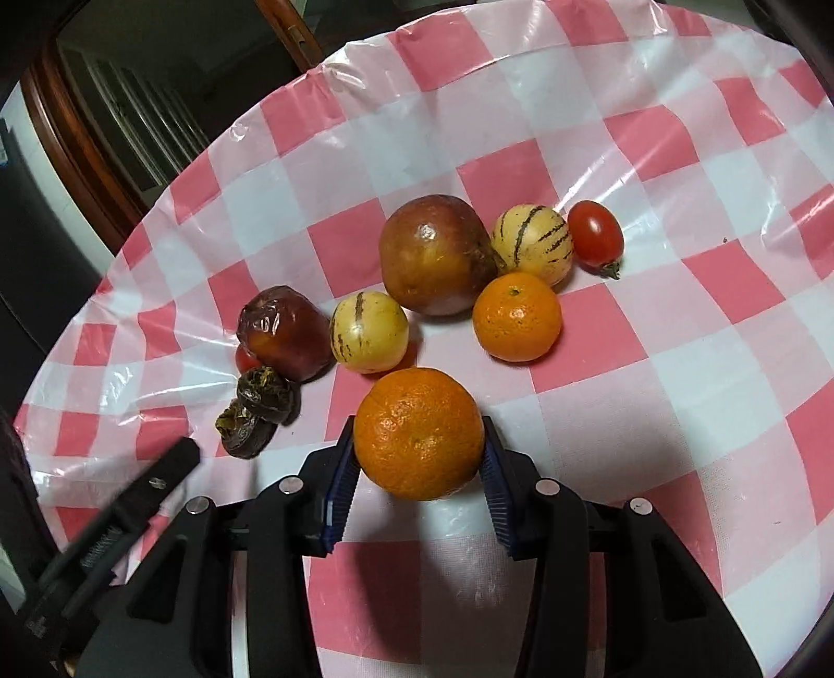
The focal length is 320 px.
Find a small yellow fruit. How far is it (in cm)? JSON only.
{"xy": [369, 326], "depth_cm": 15.7}
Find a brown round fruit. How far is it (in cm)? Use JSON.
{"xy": [438, 259], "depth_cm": 15.0}
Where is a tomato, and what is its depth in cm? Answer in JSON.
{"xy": [595, 229], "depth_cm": 14.5}
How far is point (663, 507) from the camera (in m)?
0.08
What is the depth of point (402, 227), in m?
0.16
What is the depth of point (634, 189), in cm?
15.2
